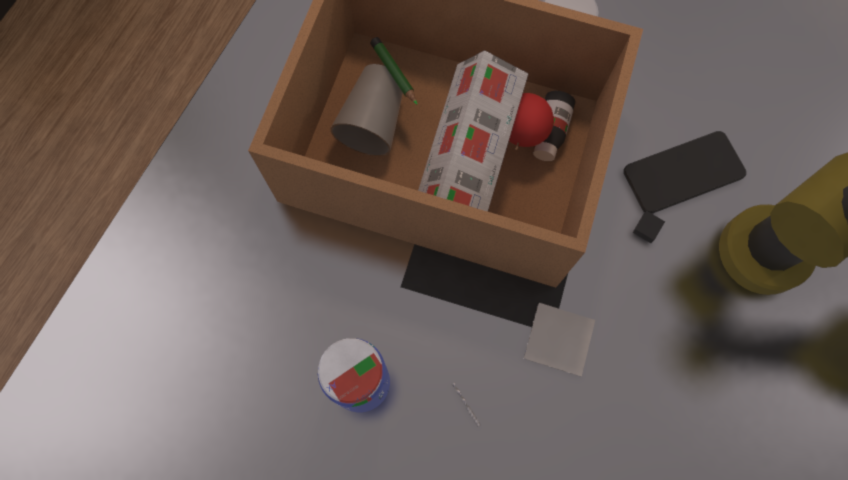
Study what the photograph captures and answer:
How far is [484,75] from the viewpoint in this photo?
84.7 cm

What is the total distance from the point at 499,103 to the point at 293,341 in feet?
1.328

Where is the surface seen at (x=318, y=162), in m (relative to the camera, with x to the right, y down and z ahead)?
(-0.121, -0.089, 0.787)

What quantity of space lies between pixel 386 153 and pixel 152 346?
1.315 ft

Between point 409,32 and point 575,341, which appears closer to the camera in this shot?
point 575,341

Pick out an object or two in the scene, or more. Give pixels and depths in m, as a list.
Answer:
- phone [684, 172]: 0.961 m
- marker [393, 69]: 0.914 m

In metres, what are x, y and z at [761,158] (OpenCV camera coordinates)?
(0.481, -0.116, 0.977)

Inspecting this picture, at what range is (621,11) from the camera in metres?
1.047

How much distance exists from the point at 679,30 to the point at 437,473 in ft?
2.412

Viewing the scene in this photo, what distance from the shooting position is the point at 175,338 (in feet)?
2.941

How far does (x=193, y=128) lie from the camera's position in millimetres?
985

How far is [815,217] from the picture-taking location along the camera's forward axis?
0.729 meters

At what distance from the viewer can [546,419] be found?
0.869 meters

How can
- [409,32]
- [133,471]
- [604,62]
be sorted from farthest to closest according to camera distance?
[409,32], [604,62], [133,471]

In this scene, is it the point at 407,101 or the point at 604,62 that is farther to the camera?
the point at 407,101

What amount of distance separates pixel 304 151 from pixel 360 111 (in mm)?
114

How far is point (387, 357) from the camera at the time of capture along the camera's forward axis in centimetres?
89.1

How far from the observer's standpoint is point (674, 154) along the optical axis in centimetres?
96.9
